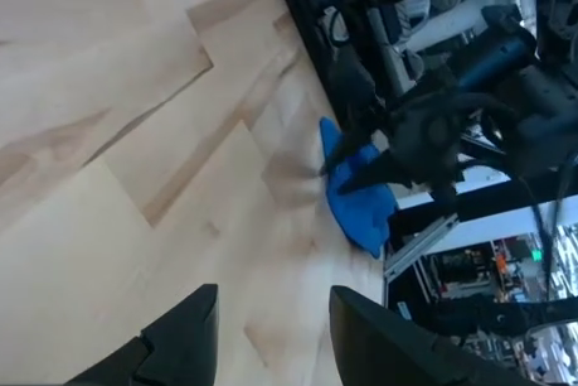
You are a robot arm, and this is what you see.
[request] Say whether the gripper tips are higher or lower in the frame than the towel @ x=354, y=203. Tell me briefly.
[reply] The gripper tips are lower in the frame.
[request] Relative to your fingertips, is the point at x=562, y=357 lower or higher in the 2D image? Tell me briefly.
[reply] In the 2D image, the point at x=562, y=357 appears lower than the fingertips.
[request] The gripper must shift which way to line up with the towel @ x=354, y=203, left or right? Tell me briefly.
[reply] It's right for the towel @ x=354, y=203.
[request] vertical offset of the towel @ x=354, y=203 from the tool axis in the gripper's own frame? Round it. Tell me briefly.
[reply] You'd move 0.07 m down.
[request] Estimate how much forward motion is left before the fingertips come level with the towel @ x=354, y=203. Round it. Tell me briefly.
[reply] Around 0.35 m to go.
